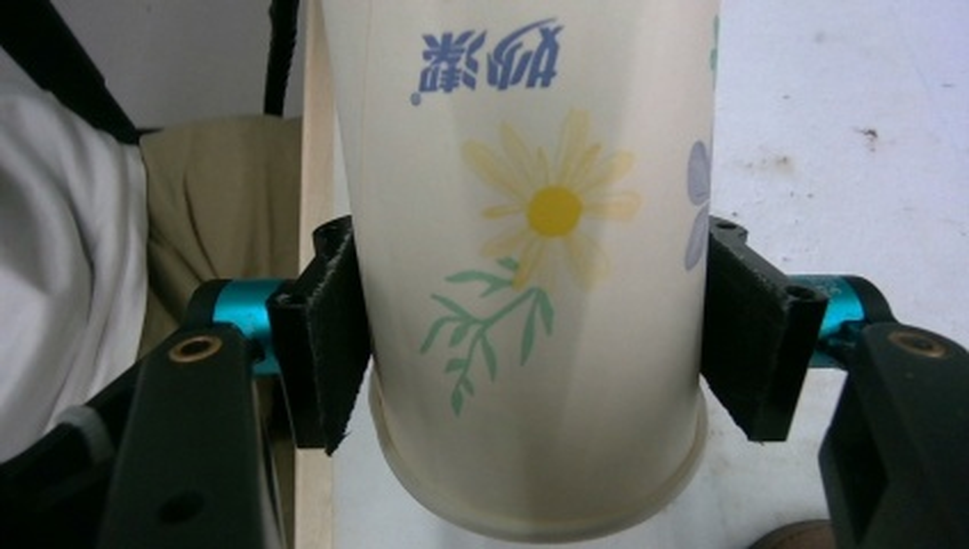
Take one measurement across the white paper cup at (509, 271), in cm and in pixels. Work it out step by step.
Actual size ≈ 5.8 cm
Endpoints: (362, 271), (702, 271)
Size in the image = 702 - 362 = 340 px
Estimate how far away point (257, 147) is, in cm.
32.8
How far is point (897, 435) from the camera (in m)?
0.057
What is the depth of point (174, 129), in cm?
33.9
